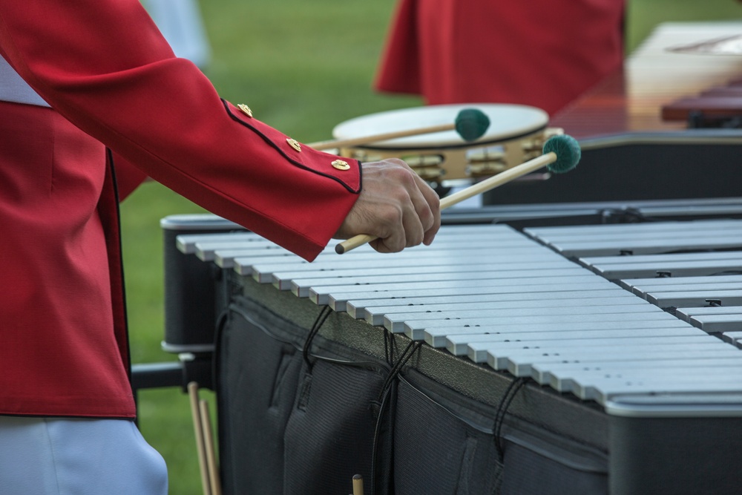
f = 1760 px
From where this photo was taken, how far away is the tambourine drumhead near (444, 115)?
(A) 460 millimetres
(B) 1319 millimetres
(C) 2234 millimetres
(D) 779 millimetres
C

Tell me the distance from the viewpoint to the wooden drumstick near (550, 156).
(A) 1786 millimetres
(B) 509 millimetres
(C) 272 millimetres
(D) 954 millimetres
A

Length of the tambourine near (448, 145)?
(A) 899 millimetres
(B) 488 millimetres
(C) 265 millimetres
C

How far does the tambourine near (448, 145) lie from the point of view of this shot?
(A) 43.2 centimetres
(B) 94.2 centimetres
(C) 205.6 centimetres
C

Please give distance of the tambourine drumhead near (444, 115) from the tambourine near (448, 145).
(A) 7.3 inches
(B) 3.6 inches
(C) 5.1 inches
A

